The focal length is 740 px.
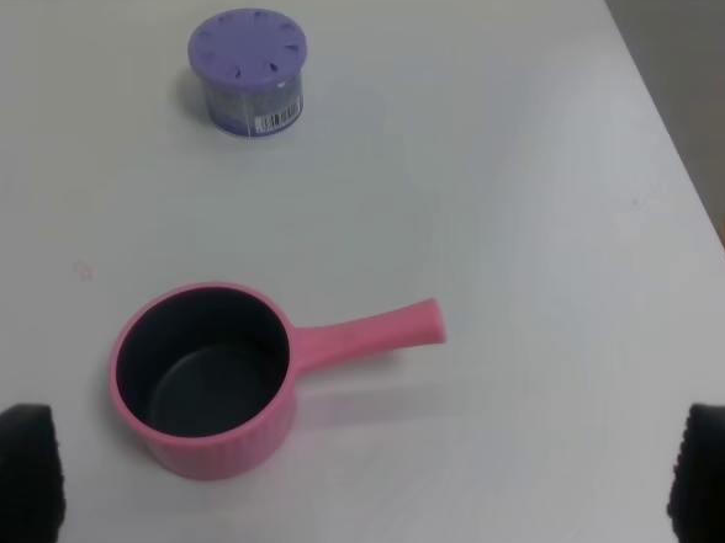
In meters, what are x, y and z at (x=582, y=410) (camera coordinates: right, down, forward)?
(0.112, 0.071, 0.382)

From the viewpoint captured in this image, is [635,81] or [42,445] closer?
[42,445]

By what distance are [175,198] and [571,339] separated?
10.13 inches

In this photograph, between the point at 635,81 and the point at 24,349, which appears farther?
the point at 635,81

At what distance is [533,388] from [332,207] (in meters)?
0.17

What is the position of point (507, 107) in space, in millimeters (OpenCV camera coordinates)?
(102, -115, 527)

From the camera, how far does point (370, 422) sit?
0.38 m

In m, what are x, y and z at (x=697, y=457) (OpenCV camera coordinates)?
(0.052, 0.029, 0.117)

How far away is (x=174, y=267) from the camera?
44.2 centimetres

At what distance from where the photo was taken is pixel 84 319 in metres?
0.42

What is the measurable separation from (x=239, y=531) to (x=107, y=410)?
0.10 meters

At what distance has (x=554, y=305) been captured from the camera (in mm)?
423

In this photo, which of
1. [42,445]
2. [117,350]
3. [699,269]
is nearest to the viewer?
[42,445]

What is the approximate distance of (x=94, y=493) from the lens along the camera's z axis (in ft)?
1.17

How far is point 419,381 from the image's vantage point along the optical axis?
1.291 feet

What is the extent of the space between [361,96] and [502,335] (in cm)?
21.8

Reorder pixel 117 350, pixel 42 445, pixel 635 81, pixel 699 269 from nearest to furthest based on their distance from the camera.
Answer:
pixel 42 445, pixel 117 350, pixel 699 269, pixel 635 81

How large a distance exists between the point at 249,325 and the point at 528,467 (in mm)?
156

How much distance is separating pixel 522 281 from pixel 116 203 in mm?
257

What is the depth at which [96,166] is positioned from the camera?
49.4cm

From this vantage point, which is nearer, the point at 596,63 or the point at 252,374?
the point at 252,374

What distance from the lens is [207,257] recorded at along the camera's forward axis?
1.464 feet

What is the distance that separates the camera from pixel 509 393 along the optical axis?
0.39 metres
